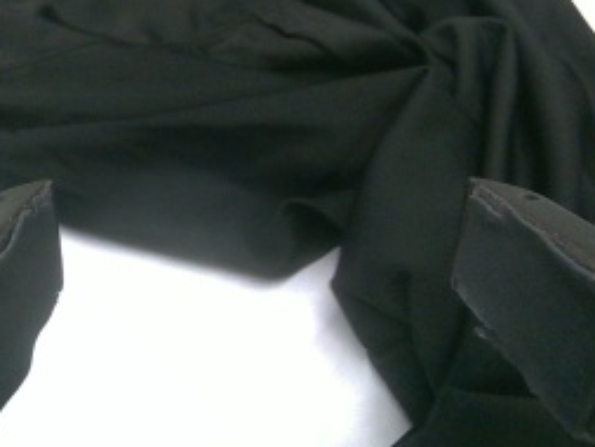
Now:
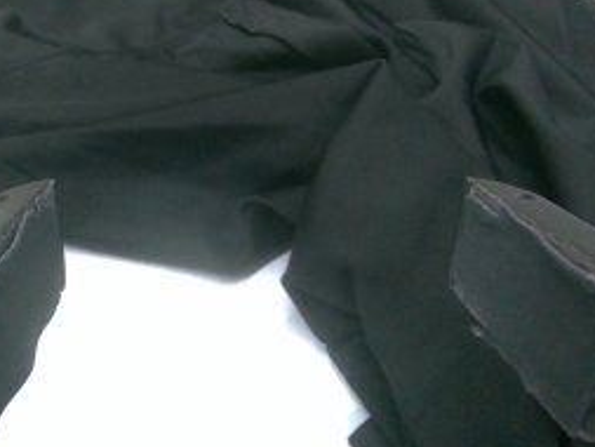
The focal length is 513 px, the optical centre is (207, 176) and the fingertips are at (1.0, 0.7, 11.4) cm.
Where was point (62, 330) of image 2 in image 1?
[73, 328]
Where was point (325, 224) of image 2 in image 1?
[375, 229]
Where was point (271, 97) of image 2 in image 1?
[310, 99]
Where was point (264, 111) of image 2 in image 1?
[303, 113]
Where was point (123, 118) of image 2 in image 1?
[160, 113]
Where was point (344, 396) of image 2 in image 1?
[383, 404]
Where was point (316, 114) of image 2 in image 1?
[358, 118]
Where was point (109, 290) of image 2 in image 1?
[131, 288]
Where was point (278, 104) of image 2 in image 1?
[317, 106]
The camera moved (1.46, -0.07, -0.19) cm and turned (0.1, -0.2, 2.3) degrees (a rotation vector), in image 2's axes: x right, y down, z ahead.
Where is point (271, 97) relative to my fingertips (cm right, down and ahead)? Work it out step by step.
Match in image 1: (310, 99)
Lens distortion: small
Without the rotation = (310, 99) rotated by (-0.1, 0.2, -2.3) degrees = (309, 96)
Shift in x = 309 − 271 = 38 px
Pixels from centre = 309 − 207 = 102 px
Depth = (focal length × move right − pixels from centre × move ahead) / shift = (513 × 1.46 − 102 × (-0.19)) / 38 = (748.98 − (-19.38)) / 38 = 768.36 / 38 = 20.2 cm
Right of the camera = (x − centre x) × depth / focal length = (271 − 207) × 20.2 / 513 = 2.5 cm
Down from the camera = (y − centre y) × depth / focal length = (97 − 176) × 20.2 / 513 = -3.1 cm
Offset = (right, down, depth) − fingertips = (2.5, -3.1, 20.2) − (1.0, 0.7, 11.4) = (1.5, -3.8, 8.8) cm
Between the fingers? no
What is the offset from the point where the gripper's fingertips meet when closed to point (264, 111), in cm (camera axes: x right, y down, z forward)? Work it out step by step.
Match in image 1: (303, 113)
Lens distortion: small
Without the rotation = (303, 113) rotated by (-0.1, 0.2, -2.3) degrees = (302, 110)
Shift in x = 302 − 264 = 38 px
Pixels from centre = 302 − 207 = 95 px
Depth = (focal length × move right − pixels from centre × move ahead) / shift = (513 × 1.46 − 95 × (-0.19)) / 38 = (748.98 − (-18.05)) / 38 = 767.03 / 38 = 20.2 cm
Right of the camera = (x − centre x) × depth / focal length = (264 − 207) × 20.2 / 513 = 2.2 cm
Down from the camera = (y − centre y) × depth / focal length = (111 − 176) × 20.2 / 513 = -2.6 cm
Offset = (right, down, depth) − fingertips = (2.2, -2.6, 20.2) − (1.0, 0.7, 11.4) = (1.2, -3.3, 8.8) cm
Between the fingers? no
